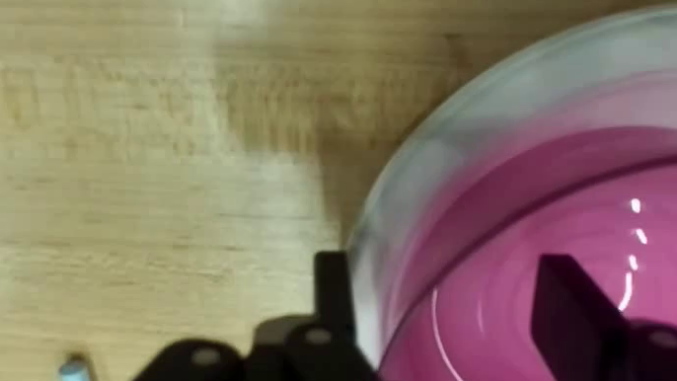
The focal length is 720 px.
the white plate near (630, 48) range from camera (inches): 5.9
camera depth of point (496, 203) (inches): 6.2
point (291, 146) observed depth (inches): 7.1
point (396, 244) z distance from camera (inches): 6.4
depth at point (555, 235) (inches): 7.1
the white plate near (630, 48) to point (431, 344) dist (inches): 3.4
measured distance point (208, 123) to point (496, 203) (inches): 2.8
